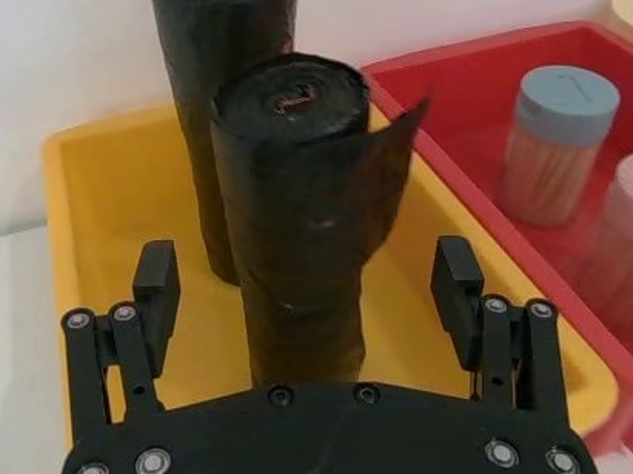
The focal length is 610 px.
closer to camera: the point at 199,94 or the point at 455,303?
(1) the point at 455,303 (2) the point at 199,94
(1)

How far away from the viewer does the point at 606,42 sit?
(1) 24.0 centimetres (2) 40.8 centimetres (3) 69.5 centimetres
(2)

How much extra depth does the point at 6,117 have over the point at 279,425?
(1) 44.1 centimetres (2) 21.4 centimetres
(2)

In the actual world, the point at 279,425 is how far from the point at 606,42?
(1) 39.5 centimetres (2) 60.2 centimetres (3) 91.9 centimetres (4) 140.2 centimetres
(1)

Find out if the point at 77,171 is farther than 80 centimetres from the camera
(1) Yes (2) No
(2)

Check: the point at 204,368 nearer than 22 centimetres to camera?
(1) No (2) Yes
(1)

